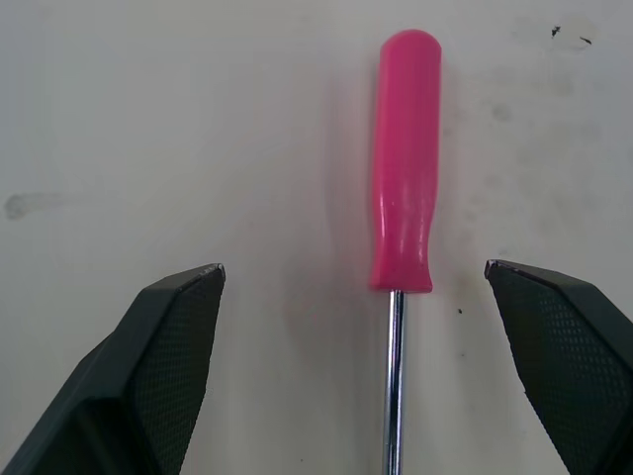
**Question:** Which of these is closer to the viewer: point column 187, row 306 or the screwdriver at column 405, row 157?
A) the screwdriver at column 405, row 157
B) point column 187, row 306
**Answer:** B

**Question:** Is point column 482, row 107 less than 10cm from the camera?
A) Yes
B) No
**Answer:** B

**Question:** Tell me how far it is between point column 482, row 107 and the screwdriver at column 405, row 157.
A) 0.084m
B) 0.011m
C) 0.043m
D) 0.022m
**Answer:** C

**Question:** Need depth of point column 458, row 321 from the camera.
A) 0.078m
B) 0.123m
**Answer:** B

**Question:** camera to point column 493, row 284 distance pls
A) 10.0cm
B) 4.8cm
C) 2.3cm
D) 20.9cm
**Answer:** A

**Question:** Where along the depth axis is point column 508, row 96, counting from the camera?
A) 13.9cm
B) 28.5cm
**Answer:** A

